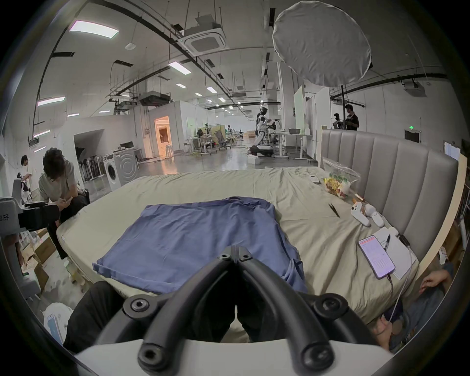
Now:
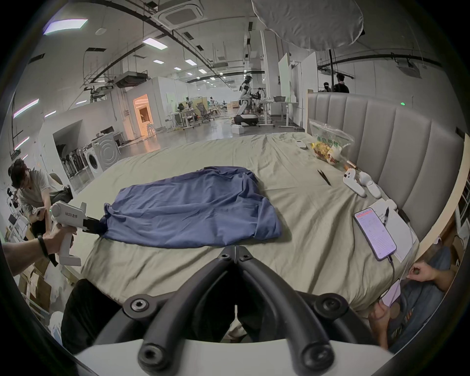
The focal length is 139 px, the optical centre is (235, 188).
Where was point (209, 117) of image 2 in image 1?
[226, 145]
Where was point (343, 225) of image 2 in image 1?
[348, 251]
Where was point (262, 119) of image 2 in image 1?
[277, 150]
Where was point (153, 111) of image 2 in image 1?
[173, 134]
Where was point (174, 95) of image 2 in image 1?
[194, 120]
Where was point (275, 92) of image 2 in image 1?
[290, 123]
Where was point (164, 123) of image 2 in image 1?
[182, 146]
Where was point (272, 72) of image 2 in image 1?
[287, 103]
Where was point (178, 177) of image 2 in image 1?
[205, 203]
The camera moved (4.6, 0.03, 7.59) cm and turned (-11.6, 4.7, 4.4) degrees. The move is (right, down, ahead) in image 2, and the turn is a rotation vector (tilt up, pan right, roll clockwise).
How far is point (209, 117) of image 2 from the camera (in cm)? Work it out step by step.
Same point in image 1: (226, 145)
Lens distortion: too large to triangulate
Depth ≈ 582.3 cm
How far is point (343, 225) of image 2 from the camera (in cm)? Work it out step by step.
Same point in image 1: (348, 251)
Lens distortion: too large to triangulate
Depth ≈ 28.6 cm
